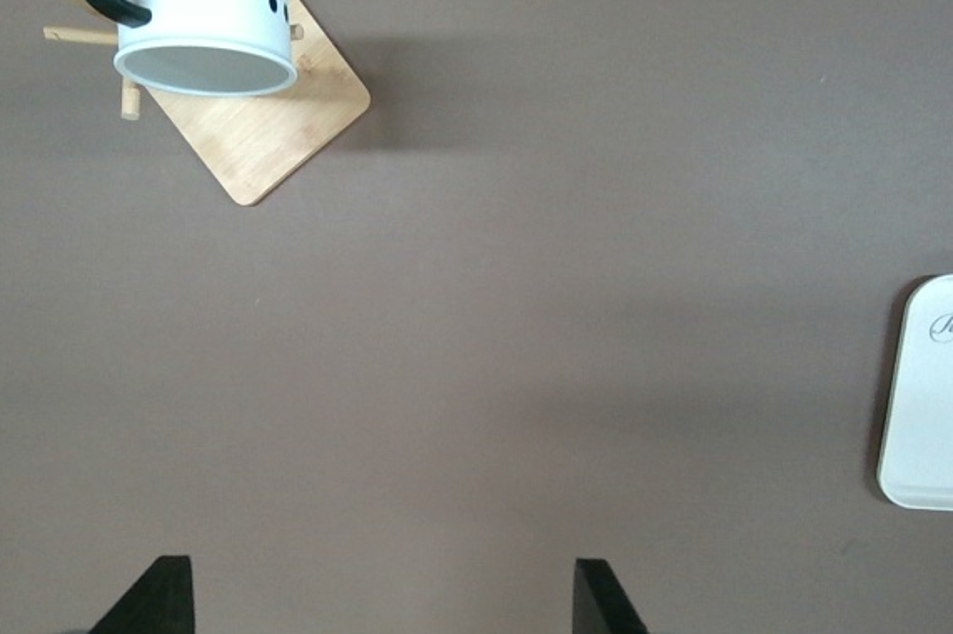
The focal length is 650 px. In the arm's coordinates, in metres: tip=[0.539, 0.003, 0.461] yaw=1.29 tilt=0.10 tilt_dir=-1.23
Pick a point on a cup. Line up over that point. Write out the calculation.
Cup: pixel (197, 9)
Going straight down, the gripper lands at: (455, 341)
Error right in the image ≈ -0.110 m
Error up in the image ≈ 0.204 m
Image right, in the arm's axes = (cos(yaw), sin(yaw)) = (cos(1.29), sin(1.29)) = (0.277, 0.961)
Image up, in the arm's axes = (-sin(yaw), cos(yaw)) = (-0.961, 0.277)
Move = error right × image right + error up × image up = -0.110 × (0.277, 0.961) + 0.204 × (-0.961, 0.277) = (-0.227, -0.049) m
Target = tip + move = (0.539, 0.003) + (-0.227, -0.049) = (0.312, -0.046) m
Length of the move = √((-0.227)² + (-0.049)²) = 0.232 m
Lined up to begin with (within 0.02 m)? 0.232 ≥ 0.02, so no
